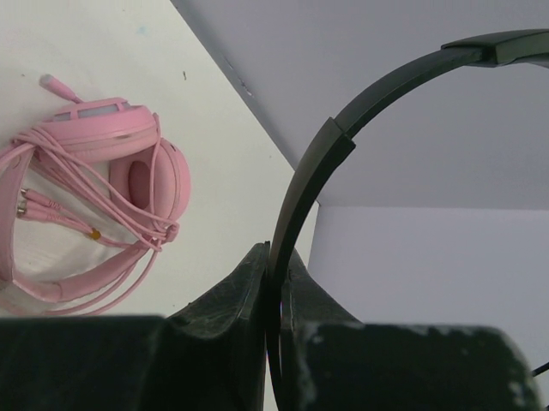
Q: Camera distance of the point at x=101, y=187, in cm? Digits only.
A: 35.6
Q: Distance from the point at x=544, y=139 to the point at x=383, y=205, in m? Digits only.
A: 0.420
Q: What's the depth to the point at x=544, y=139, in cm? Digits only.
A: 61.7
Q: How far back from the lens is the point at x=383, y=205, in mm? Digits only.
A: 982
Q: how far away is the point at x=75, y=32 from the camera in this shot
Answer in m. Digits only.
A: 0.394
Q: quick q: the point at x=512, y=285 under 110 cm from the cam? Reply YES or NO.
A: YES
